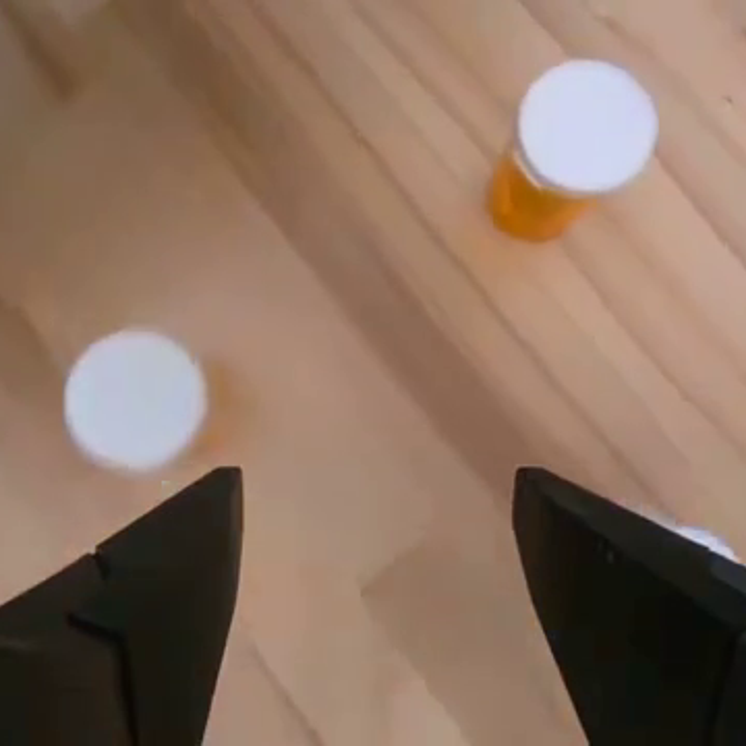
Must the end effector translate rightward to align with the white cap at <587, 125>? (Y/N) Y.
How far away along the pointing direction is the white cap at <587, 125> from the gripper fingertips in millimeters? Use a full sentence. For the fingertips to be even with the white cap at <587, 125>, the arm must advance 138 mm.
Up or down from the gripper's aim in the wrist cam: how far to the white cap at <587, 125> in millimeters? Use a full sentence. Relative to where the jaws point in the wrist view, the white cap at <587, 125> is 56 mm up.
